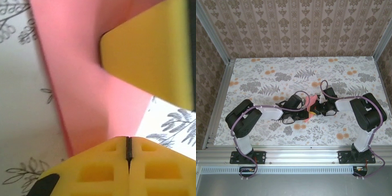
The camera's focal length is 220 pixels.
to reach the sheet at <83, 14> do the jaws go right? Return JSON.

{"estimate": false}

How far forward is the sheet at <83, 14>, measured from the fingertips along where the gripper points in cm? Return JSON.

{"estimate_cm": 1.6}

